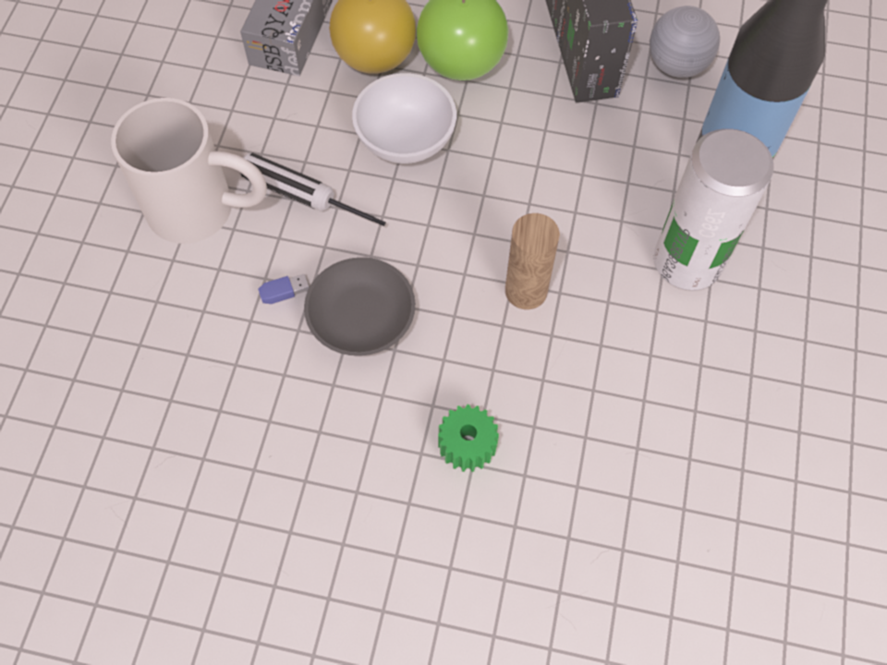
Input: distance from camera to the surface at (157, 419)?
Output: Around 70.3cm.
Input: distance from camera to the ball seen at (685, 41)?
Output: Around 79.3cm.
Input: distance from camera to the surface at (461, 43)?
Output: Around 78.2cm.
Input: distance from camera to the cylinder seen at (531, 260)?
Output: Around 67.8cm.
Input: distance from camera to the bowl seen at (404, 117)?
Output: Around 81.5cm.
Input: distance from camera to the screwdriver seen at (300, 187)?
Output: Around 76.4cm.
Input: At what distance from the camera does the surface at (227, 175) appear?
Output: Around 79.4cm.
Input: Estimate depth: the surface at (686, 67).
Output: Around 80.7cm.
